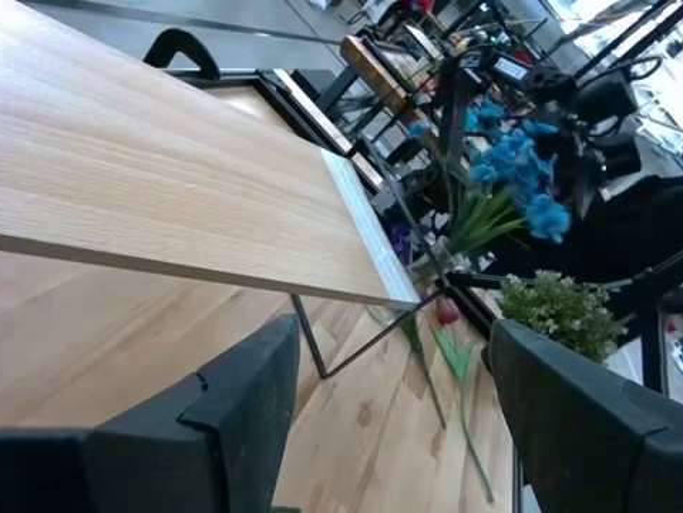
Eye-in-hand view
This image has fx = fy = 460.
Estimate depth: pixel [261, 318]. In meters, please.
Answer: Estimated at 0.502 m.
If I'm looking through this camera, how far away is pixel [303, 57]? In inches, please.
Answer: 153.6 in, roughly.
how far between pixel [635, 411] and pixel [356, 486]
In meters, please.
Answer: My estimate is 0.435 m.
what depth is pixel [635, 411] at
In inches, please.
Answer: 2.5 in, roughly.
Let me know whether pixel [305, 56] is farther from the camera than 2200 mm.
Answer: yes
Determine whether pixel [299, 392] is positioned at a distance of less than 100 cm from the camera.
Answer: yes
